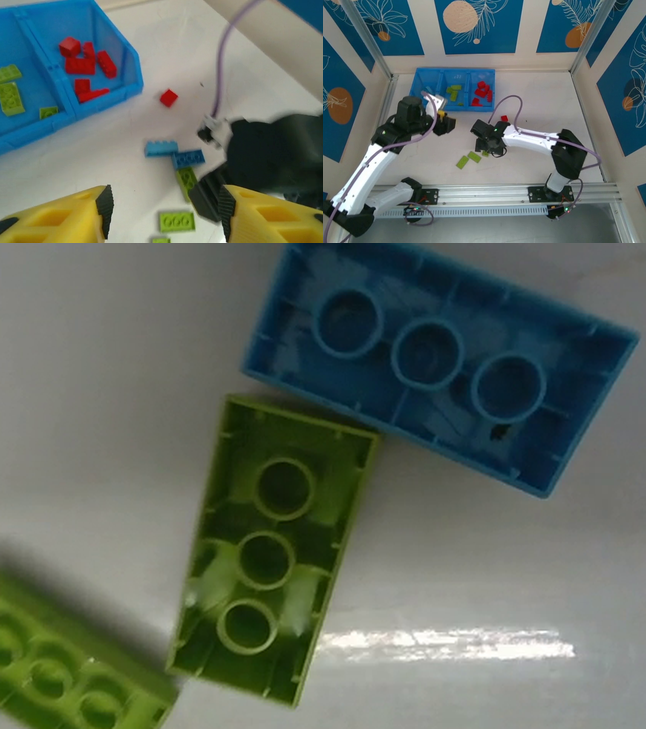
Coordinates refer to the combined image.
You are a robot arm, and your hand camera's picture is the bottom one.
Query: Along its longest axis, how long is the upside-down blue brick seen at (441, 353)?
(A) 0.7 inches (B) 1.4 inches (C) 2.5 inches
Result: (C)
Query: Edge to edge, how wide is the upside-down blue brick seen at (441, 353)?
(A) 2.0 inches (B) 1.2 inches
Result: (B)
Query: how far away is the upside-down blue brick seen at (441, 353) from the camera in this shot
(A) 7.9 inches (B) 4.4 inches
Result: (B)
